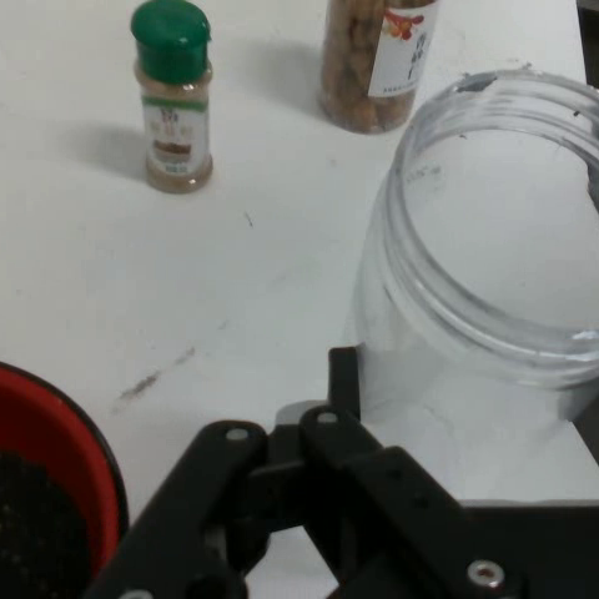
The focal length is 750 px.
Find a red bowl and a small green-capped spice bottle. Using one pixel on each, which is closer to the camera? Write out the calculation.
Red bowl: pixel (3, 408), depth ≈ 28.8 cm
Small green-capped spice bottle: pixel (169, 28), depth ≈ 34.9 cm
Depths: 28.8 < 34.9
Answer: red bowl
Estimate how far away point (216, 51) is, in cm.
49.9
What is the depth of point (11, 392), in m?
0.282
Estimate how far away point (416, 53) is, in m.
0.431
